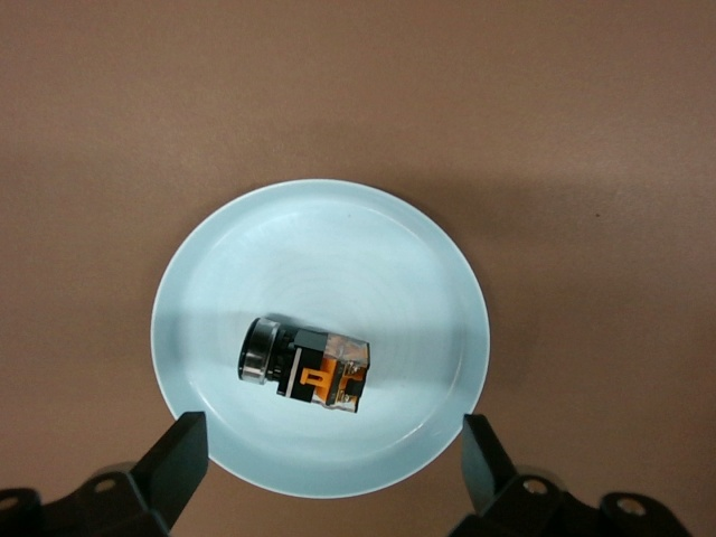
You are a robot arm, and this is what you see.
the light blue plate how wide
A. 49.7 cm
B. 30.4 cm
C. 18.6 cm
D. 11.4 cm
Answer: C
Report the depth value at the light blue plate.
A. 24.2 cm
B. 52.3 cm
C. 113.1 cm
Answer: A
